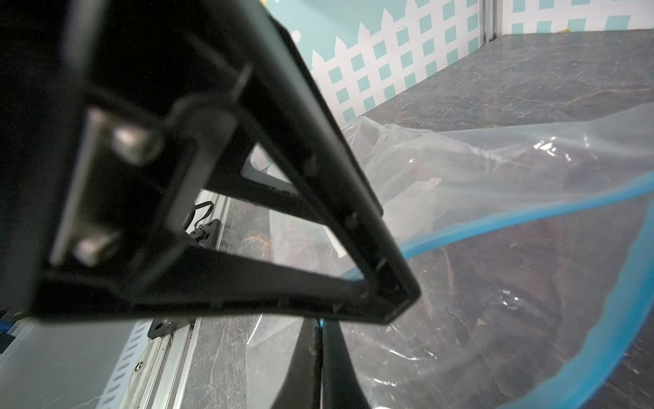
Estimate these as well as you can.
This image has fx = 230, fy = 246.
<question>For the log: distance between the spot at (276, 371) and the spot at (494, 372)? Use centimetres.</question>
<answer>16.9 cm</answer>
<question>For the log: distance between the spot at (494, 281) and the spot at (263, 195)? Use centimetres.</question>
<answer>19.6 cm</answer>
<question>For the log: distance between the spot at (364, 63) and the spot at (501, 81)? Use centimetres.</question>
<answer>29.5 cm</answer>
<question>Which has the larger distance to the camera, the spot at (263, 195) or the spot at (501, 81)?</question>
<answer>The spot at (501, 81)</answer>
